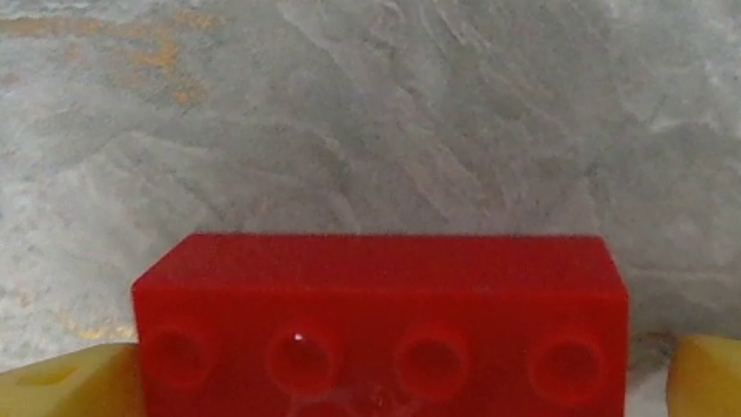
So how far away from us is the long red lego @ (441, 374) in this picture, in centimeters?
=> 8.1
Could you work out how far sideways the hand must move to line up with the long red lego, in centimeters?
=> 0.4 right
